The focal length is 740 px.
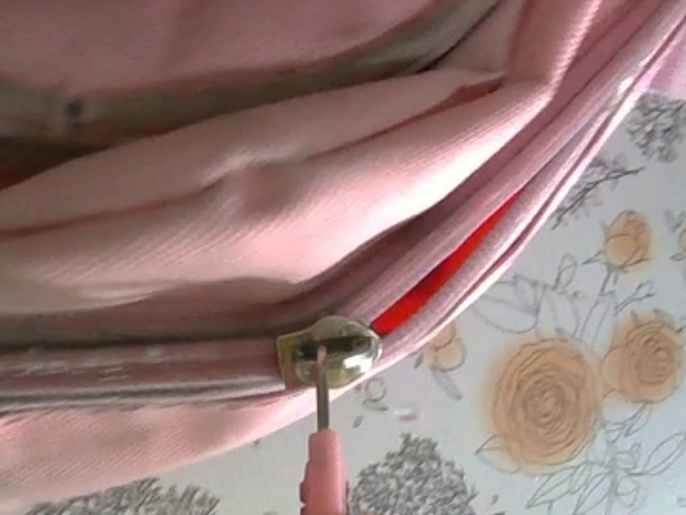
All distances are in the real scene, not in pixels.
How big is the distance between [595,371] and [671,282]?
0.041m

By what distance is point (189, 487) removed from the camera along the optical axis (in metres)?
0.179

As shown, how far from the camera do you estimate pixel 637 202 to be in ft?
0.776

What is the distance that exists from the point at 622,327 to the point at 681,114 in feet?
0.238

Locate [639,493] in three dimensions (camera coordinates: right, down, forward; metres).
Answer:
(0.094, 0.075, 0.232)

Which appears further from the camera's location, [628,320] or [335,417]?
[628,320]

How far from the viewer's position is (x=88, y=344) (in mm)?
129

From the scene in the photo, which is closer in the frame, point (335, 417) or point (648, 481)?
point (335, 417)

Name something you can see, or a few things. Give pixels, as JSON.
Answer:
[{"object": "slider", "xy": [327, 350]}]

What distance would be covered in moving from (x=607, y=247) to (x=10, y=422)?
0.582 ft

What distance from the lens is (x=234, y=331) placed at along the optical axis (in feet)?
0.421

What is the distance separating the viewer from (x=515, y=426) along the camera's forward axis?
0.708 feet

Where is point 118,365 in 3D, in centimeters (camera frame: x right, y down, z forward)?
(-3.9, 1.9, 12.8)

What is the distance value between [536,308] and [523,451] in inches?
1.66

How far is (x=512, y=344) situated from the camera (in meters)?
0.216

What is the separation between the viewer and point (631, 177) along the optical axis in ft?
0.775

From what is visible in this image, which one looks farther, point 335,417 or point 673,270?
point 673,270

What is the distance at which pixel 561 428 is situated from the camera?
0.727ft
